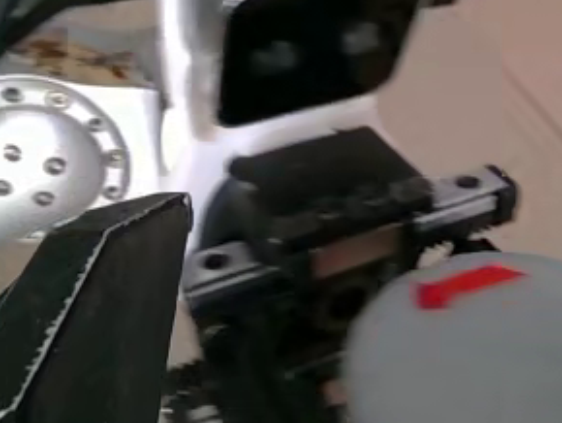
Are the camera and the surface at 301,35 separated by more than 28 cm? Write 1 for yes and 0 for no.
0
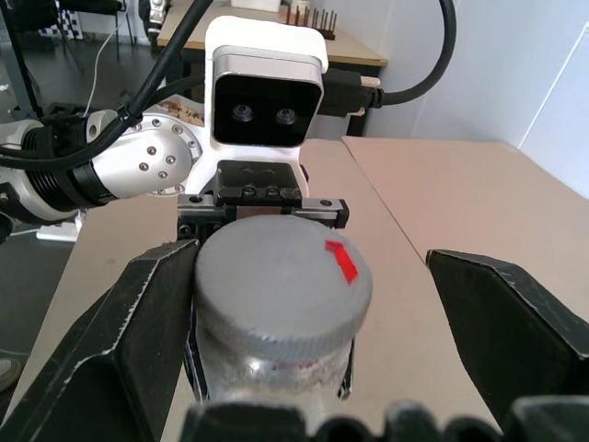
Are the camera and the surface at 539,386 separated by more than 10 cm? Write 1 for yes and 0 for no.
0
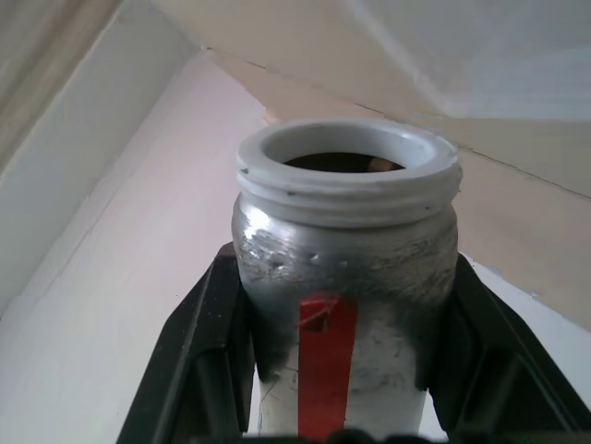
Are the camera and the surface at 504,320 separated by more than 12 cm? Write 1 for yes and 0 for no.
0
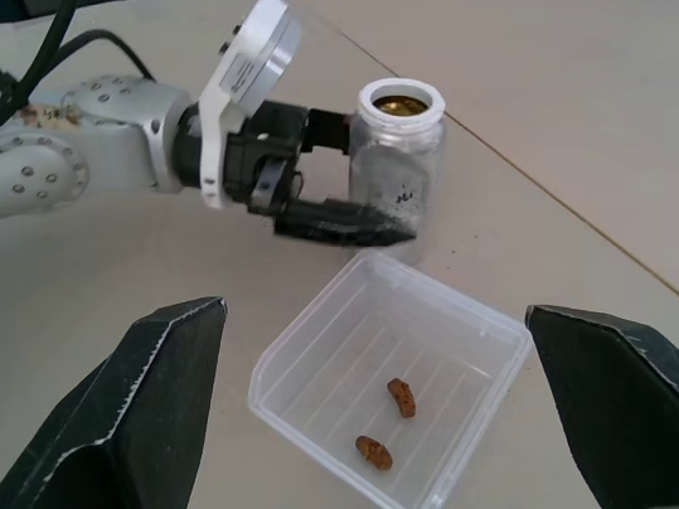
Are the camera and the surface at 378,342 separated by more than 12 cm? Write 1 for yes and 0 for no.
1
